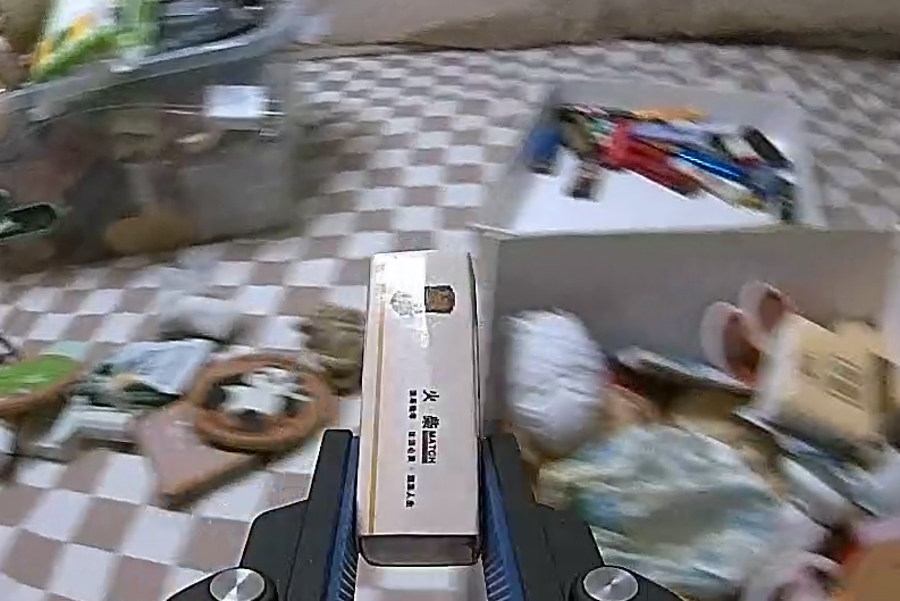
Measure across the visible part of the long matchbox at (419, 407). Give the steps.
True size ≈ 1.8 cm
Opposite edges: (362, 407), (477, 407)
Size in pixels = 477 - 362 = 115 px
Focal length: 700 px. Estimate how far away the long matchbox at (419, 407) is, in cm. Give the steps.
Depth = focal length · true size / size in pixels = 700 · 1.8 / 115 = 11.0 cm
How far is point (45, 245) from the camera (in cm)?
64.5
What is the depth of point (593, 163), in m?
0.663
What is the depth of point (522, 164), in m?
0.648
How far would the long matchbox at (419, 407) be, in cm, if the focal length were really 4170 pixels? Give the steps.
Depth = focal length · true size / size in pixels = 4170 · 1.8 / 115 = 65.3 cm
